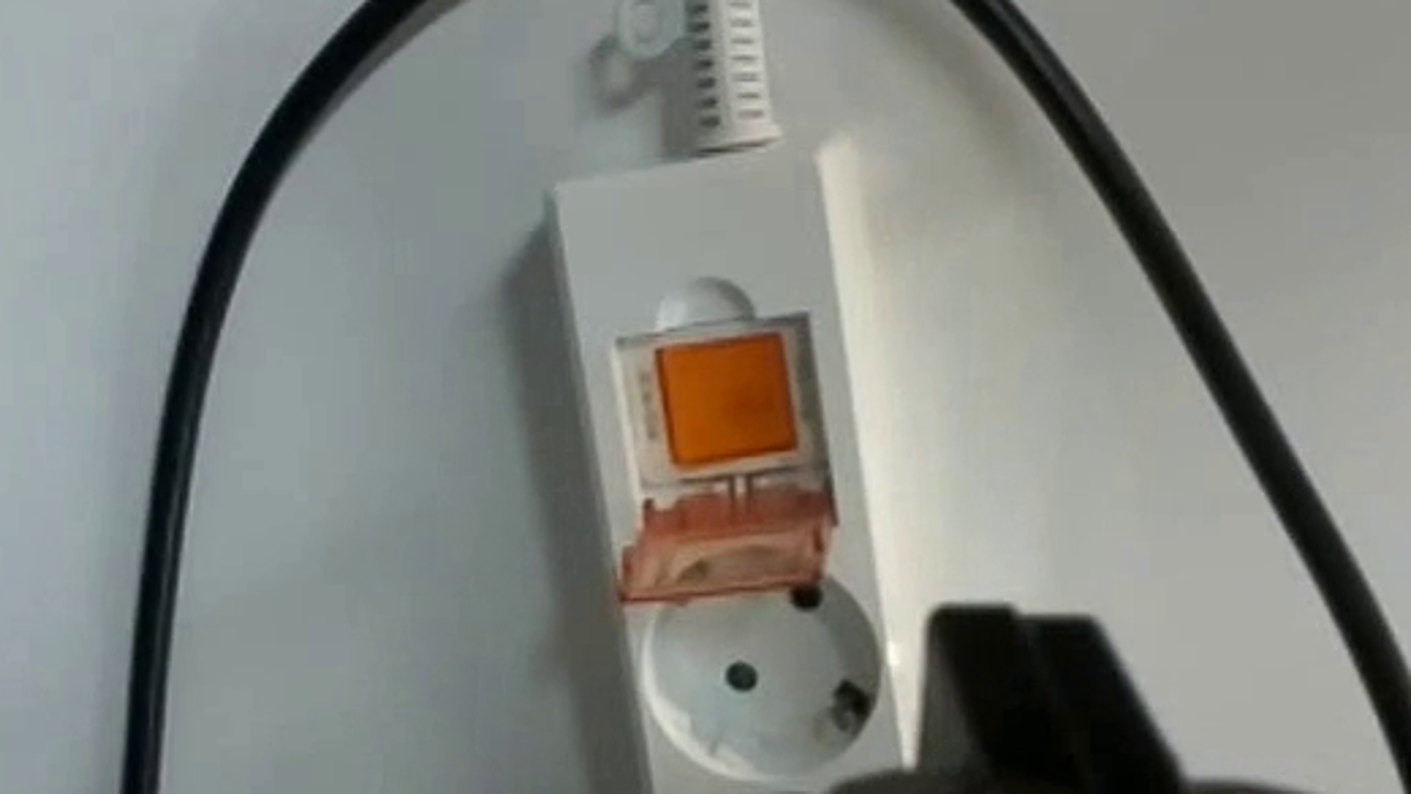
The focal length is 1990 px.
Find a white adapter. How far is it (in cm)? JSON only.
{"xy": [710, 246], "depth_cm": 31.7}
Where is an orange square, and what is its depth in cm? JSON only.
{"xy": [721, 382], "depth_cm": 32.4}
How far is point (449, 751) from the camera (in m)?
0.385
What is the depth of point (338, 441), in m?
0.376
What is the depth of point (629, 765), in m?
0.378
